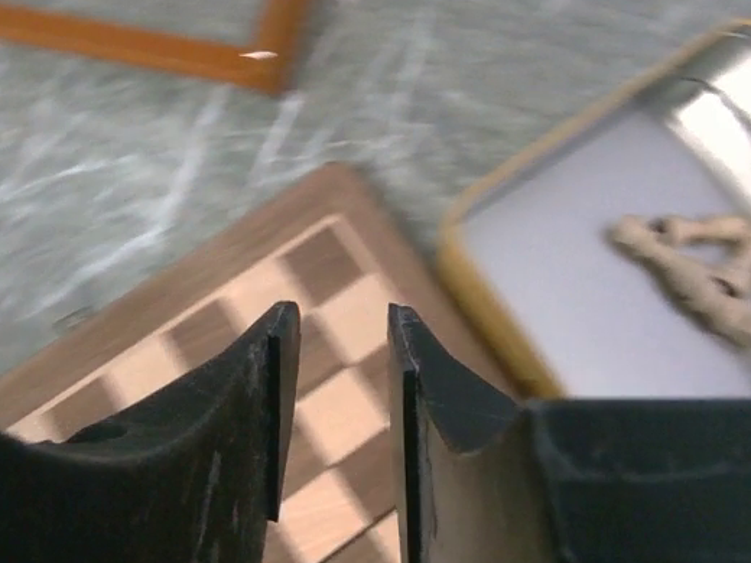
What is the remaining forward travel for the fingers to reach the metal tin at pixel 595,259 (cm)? Looks like 11.1 cm.
